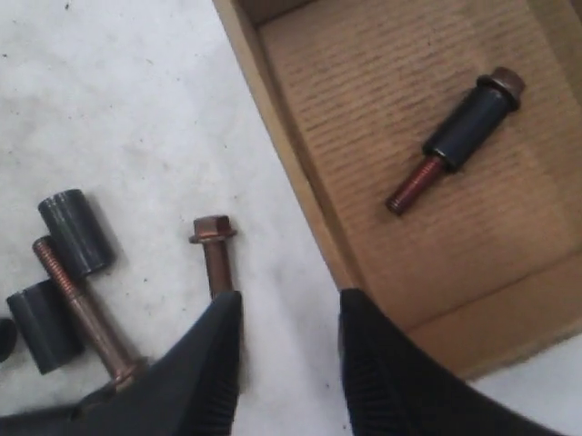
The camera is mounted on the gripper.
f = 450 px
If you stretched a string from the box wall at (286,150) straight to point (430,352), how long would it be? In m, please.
0.09
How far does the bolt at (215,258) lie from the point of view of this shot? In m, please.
0.19
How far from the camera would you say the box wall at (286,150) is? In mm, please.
158
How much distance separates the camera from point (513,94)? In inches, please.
7
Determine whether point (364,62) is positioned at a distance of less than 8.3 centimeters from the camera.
no
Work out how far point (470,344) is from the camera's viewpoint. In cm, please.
17
